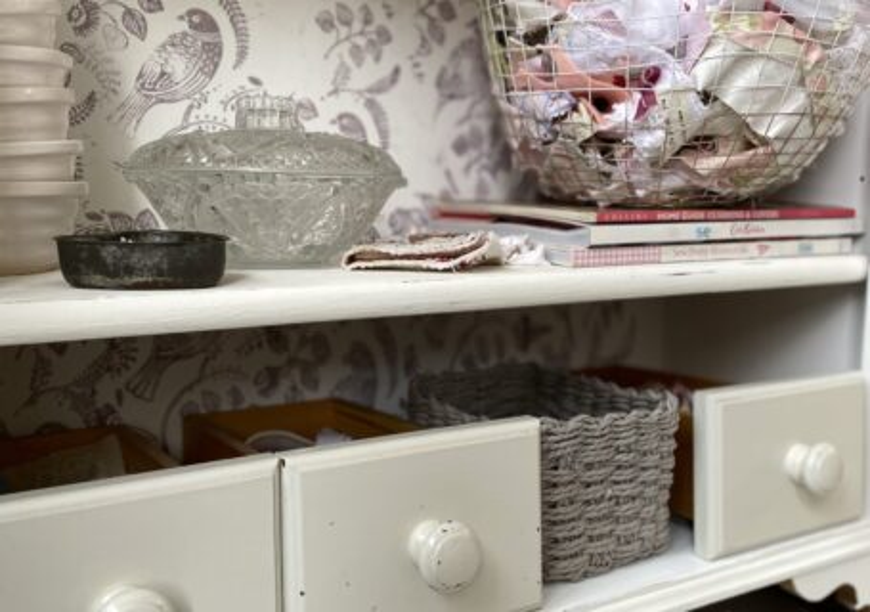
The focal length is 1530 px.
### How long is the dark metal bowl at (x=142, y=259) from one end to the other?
0.094 m

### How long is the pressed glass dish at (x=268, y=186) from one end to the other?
0.186 m

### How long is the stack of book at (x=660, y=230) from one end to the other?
0.304 m

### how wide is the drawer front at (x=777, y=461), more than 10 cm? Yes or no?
yes

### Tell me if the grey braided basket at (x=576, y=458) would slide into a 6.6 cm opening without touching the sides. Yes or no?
no

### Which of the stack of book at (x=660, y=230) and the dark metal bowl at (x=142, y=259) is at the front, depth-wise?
the dark metal bowl

